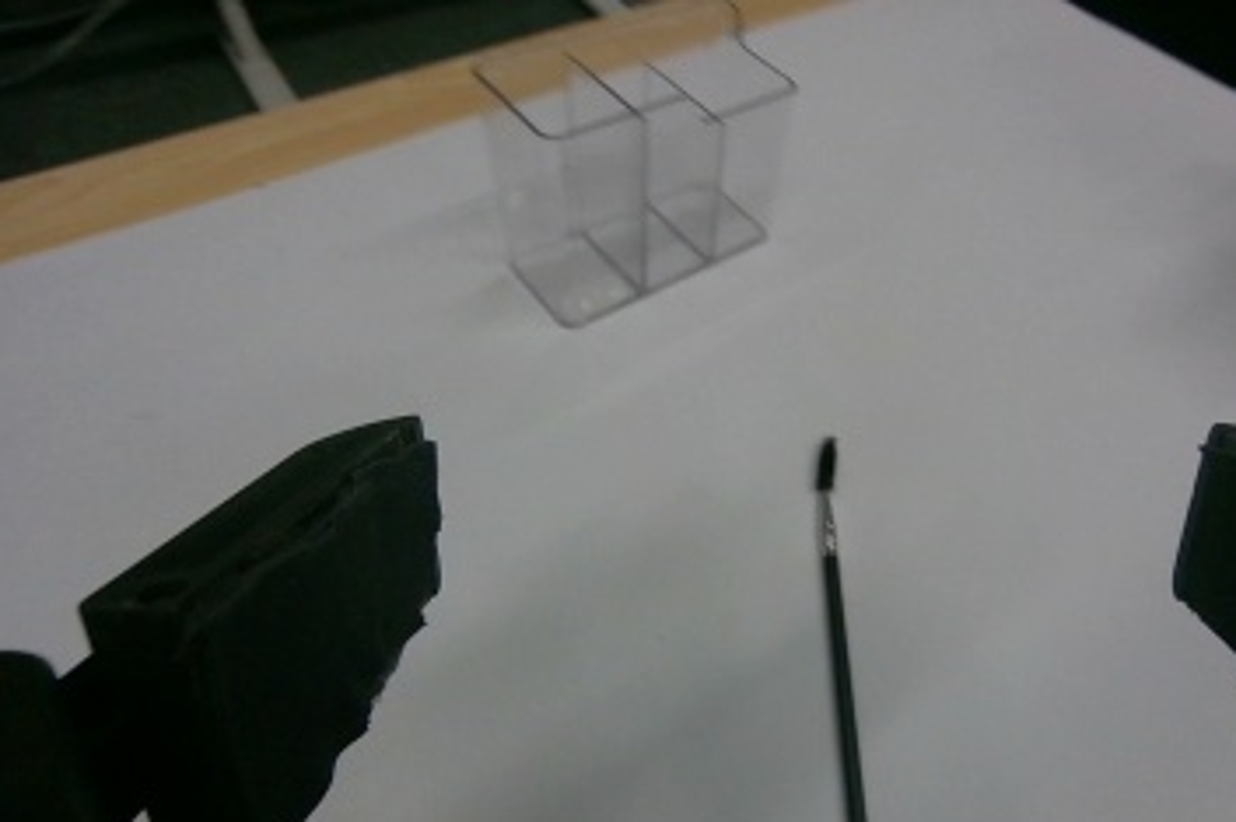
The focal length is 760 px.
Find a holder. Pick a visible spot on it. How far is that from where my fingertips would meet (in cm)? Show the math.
Where the fingertips would meet: at (800, 471), depth ~ 11.4 cm
Holder: at (639, 120), depth ~ 29.2 cm
Ahead = object depth - fingertip depth = 29.2 - 11.4 = 17.8 cm
Right of the fingertips ~ -4.7 cm
Down from the fingertips ~ -12.3 cm
Straight-line distance = sqrt(ahead**2 + right**2 + down**2) = sqrt(17.8**2 + (-4.7)**2 + (-12.3)**2) = 22.1 cm
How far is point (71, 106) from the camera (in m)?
1.401
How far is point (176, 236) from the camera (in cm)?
36.9
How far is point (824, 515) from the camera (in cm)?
31.0
